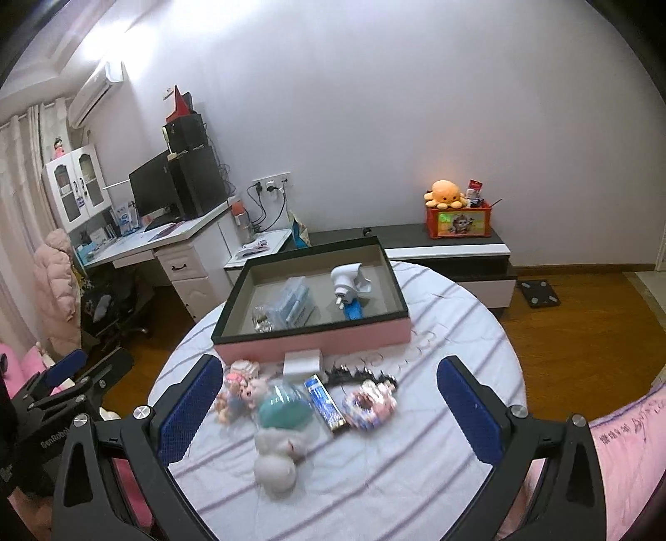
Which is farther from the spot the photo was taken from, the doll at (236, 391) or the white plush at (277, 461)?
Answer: doll
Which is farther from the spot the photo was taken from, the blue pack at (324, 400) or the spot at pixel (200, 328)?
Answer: spot at pixel (200, 328)
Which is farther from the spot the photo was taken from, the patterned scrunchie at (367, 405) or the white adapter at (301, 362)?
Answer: white adapter
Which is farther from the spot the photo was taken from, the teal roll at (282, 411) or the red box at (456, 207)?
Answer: red box
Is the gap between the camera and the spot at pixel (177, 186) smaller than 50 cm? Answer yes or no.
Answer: no
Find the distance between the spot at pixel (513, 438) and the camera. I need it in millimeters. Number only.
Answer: 49
